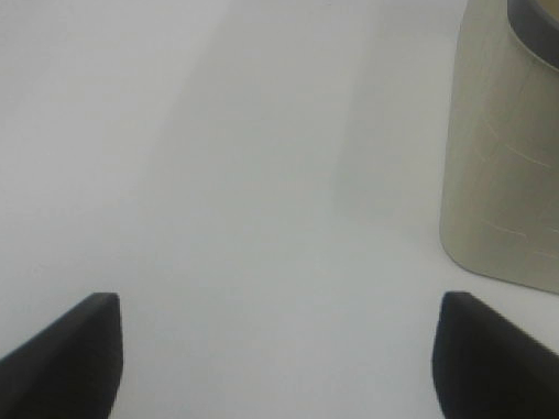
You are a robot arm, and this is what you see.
Query: what is distance of the beige bin at (543, 154) to the camera
Round it.
Result: 31 cm.
Query: Please report how much more distance separates the camera from pixel (129, 26) than from pixel (239, 285). Round it.
Result: 17 cm.
Query: Please tell me the depth of pixel (424, 64) as seen from the camera. Round it.
Result: 57 cm.
